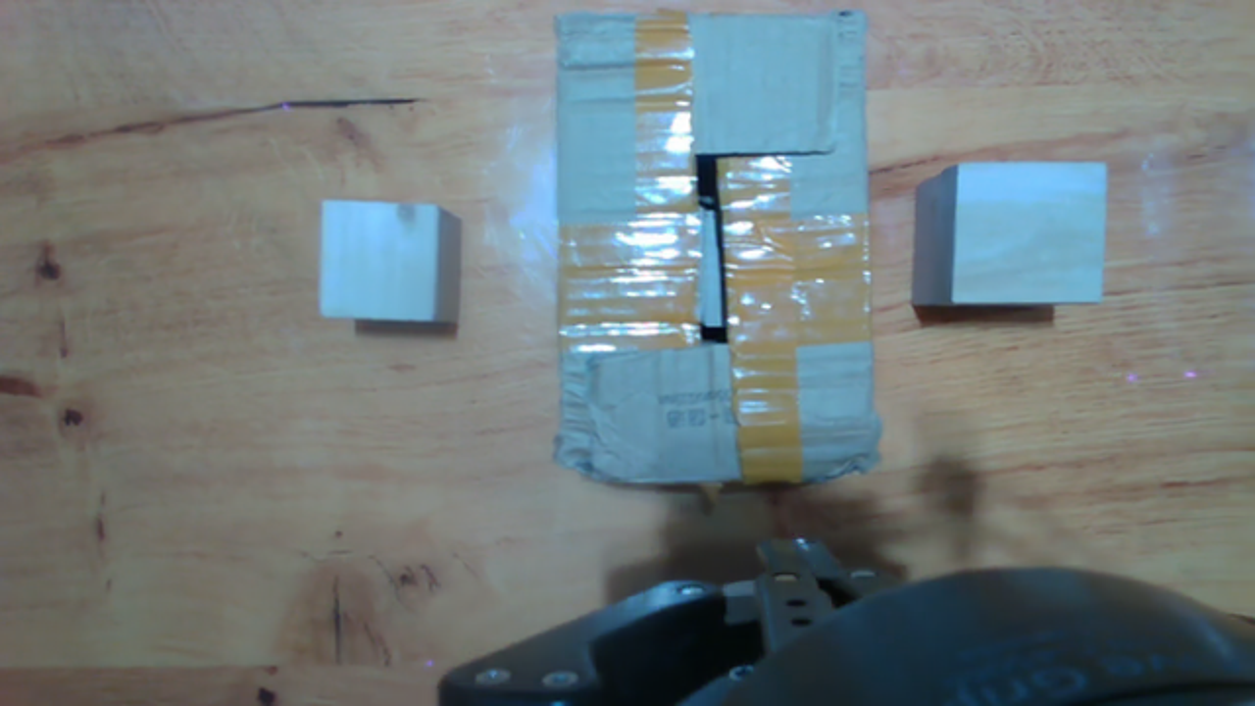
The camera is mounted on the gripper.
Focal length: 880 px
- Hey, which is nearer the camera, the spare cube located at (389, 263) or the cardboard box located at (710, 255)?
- The cardboard box.
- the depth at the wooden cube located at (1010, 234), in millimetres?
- 365 mm.
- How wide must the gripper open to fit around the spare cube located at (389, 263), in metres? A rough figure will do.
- 0.06 m.
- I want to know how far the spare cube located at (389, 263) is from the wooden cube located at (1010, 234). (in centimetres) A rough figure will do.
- 26 cm.
